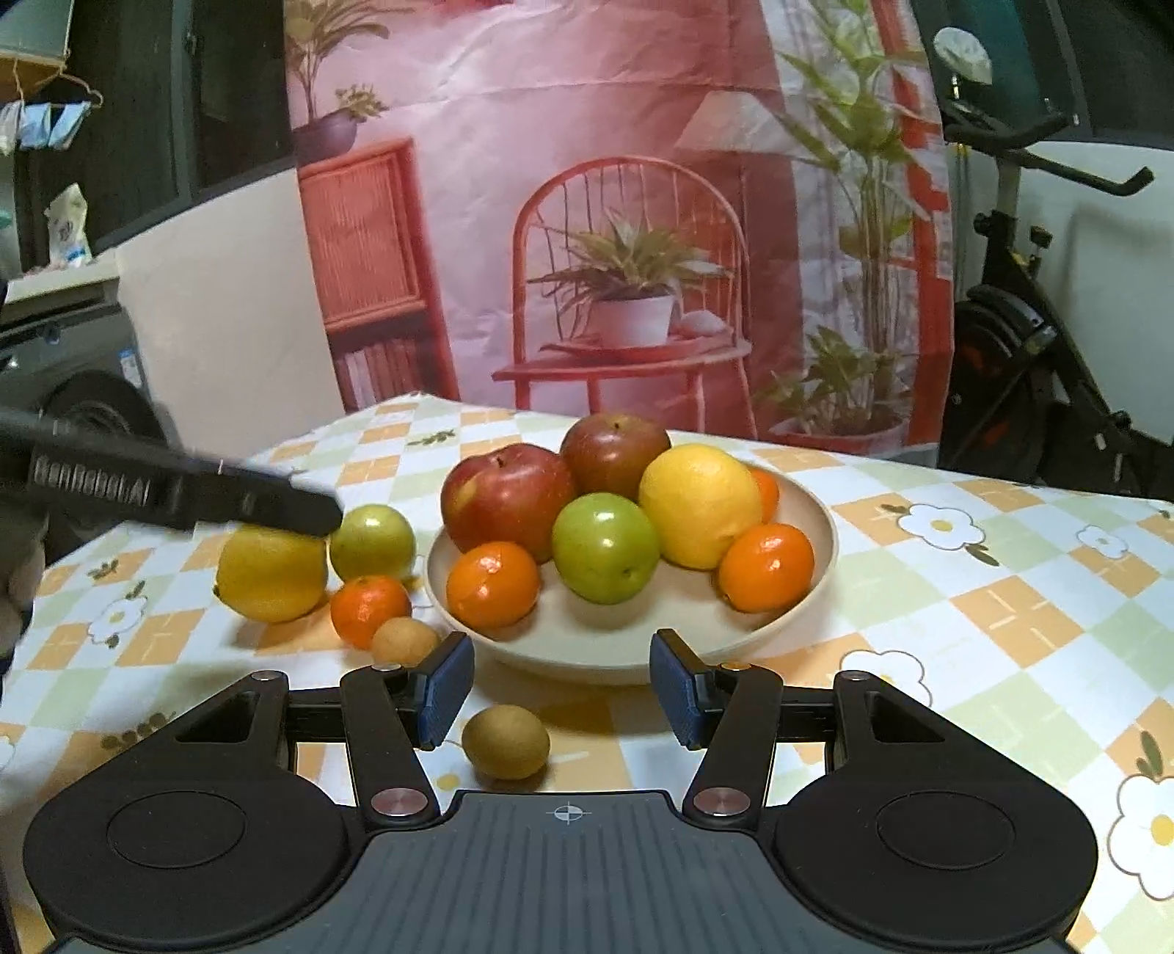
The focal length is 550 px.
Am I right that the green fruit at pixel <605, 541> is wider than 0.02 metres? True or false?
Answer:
true
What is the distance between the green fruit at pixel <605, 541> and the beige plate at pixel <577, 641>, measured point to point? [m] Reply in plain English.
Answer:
Around 0.04 metres, point to point.
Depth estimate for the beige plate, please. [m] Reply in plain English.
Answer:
Somewhere near 0.22 metres.
